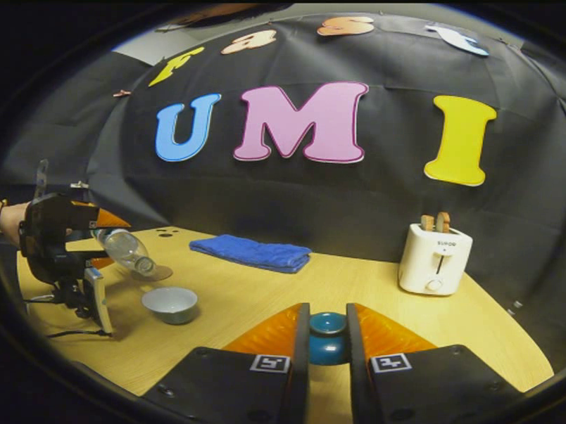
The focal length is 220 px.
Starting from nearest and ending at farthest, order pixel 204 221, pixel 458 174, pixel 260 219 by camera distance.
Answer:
pixel 458 174
pixel 260 219
pixel 204 221

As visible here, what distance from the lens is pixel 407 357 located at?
51 mm

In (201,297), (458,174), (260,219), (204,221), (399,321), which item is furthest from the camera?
(204,221)

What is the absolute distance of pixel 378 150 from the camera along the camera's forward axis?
0.474m

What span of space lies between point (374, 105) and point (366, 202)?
0.304m

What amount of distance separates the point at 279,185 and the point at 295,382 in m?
0.577

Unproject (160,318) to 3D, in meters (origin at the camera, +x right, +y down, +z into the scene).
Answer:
(-0.201, 0.168, 0.234)

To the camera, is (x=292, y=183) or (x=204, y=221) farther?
(x=204, y=221)

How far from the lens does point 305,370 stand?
0.059 meters

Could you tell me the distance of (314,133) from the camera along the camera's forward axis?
1.721ft

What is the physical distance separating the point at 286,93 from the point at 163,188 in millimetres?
637

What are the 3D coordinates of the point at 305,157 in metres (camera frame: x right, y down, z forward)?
(0.055, -0.168, 0.553)

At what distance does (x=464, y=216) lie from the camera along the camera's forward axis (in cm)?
41.1

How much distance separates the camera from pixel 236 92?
0.573 m

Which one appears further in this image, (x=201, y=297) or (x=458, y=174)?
(x=458, y=174)

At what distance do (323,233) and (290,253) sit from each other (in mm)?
117

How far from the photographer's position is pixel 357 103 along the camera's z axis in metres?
0.457

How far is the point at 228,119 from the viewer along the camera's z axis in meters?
0.607

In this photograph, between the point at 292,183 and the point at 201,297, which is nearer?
the point at 201,297

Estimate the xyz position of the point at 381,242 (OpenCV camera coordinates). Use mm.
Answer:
(269, 91, 536)

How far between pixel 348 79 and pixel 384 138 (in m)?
0.229

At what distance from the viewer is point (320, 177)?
0.554m

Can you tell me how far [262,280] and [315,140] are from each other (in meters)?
0.409
